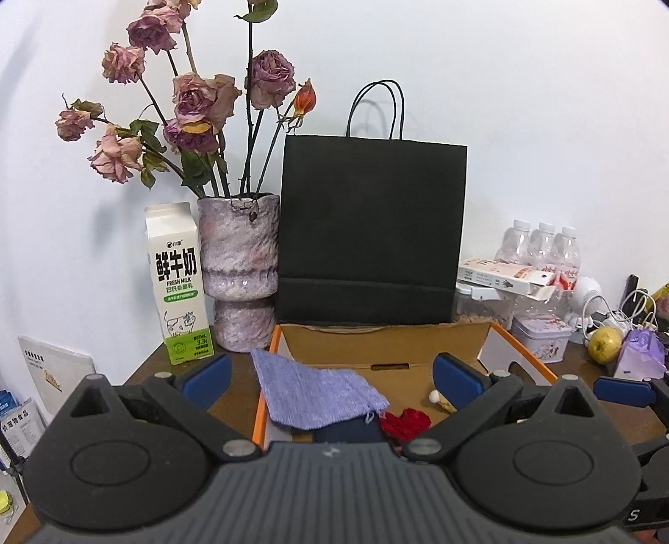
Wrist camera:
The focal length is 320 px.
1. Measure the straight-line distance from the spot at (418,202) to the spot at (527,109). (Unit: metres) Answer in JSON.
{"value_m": 0.331}
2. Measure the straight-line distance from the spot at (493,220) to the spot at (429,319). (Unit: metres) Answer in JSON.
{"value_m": 0.233}
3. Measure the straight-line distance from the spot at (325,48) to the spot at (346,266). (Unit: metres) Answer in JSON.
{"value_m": 0.376}
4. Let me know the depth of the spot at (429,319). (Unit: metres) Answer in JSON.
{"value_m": 0.443}
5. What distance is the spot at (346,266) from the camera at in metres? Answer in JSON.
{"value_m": 0.434}
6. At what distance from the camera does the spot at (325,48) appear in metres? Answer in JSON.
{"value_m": 0.443}
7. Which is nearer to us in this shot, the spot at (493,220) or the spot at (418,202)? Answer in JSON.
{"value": "spot at (418,202)"}
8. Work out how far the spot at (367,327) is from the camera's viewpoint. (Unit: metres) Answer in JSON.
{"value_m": 0.430}
